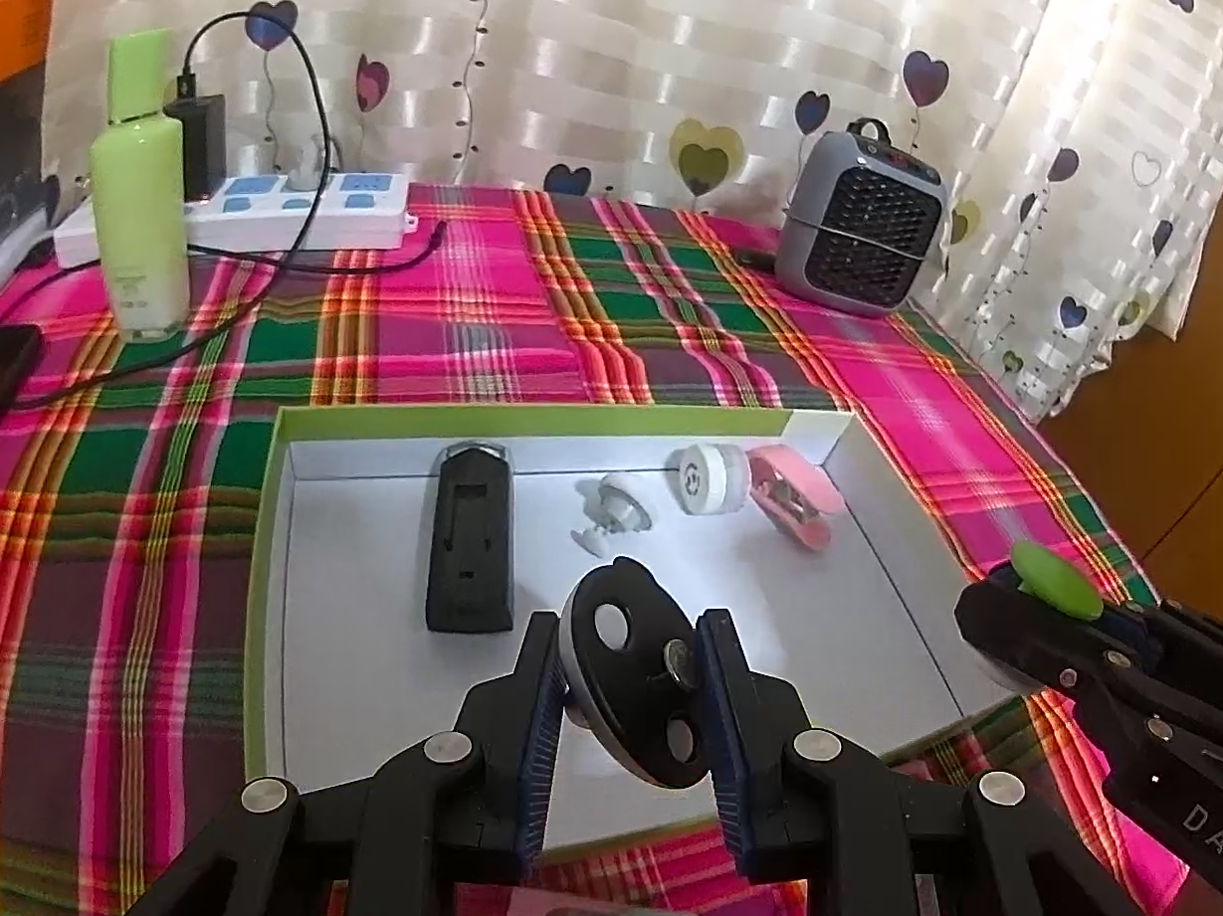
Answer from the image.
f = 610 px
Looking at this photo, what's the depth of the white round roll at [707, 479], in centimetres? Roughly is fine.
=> 23 centimetres
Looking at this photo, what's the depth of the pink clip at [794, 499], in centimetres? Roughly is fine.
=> 25 centimetres
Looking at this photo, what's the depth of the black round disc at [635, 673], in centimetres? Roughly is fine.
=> 11 centimetres
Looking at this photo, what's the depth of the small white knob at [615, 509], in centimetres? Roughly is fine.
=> 22 centimetres
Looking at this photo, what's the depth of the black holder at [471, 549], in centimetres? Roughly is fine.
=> 18 centimetres
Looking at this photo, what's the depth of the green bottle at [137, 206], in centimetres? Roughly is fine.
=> 19 centimetres
